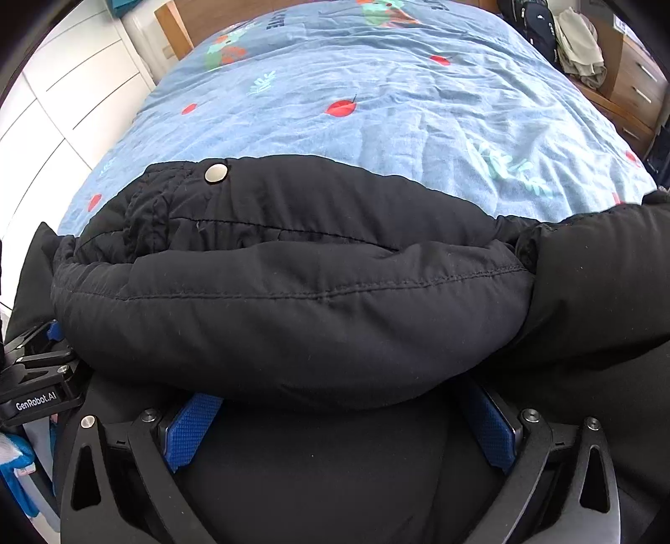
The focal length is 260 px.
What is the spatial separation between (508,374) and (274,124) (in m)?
0.344

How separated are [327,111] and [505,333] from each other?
0.308 metres

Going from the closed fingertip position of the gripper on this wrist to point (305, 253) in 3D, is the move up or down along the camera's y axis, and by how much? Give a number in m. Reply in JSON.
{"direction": "up", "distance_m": 0.046}

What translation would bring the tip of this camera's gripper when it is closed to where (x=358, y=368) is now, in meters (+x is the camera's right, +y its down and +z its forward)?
(0.004, -0.013, -0.060)

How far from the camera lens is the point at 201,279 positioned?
2.79 inches

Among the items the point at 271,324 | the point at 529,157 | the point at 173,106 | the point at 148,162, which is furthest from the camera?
the point at 173,106

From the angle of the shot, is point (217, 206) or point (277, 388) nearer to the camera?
point (277, 388)

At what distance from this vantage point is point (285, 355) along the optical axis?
0.220 ft

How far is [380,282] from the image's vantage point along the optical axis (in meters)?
0.072

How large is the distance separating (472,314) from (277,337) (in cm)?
5.9

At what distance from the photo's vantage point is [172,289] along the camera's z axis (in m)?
0.069

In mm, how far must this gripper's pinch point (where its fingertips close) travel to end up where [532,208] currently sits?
189

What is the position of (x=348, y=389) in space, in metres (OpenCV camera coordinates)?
(0.002, 0.031, 0.071)

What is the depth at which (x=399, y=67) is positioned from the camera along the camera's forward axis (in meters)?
0.304

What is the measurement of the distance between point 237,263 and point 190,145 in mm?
364

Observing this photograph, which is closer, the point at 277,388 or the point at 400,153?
the point at 277,388

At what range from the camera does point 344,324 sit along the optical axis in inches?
2.69

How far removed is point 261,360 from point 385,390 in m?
0.038

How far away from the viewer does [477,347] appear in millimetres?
75

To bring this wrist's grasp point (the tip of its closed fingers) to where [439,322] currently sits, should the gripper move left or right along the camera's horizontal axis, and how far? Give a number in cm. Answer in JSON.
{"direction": "right", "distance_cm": 2.8}

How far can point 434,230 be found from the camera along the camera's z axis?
11.0 centimetres

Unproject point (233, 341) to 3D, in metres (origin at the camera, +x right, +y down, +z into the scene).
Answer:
(-0.030, 0.016, 0.066)

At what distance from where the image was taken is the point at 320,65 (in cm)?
35.5

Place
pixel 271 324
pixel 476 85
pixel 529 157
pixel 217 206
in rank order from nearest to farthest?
pixel 271 324 < pixel 217 206 < pixel 529 157 < pixel 476 85

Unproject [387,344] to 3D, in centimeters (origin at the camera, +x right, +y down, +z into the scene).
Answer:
(1.3, 1.7, 7.0)

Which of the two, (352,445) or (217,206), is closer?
(352,445)
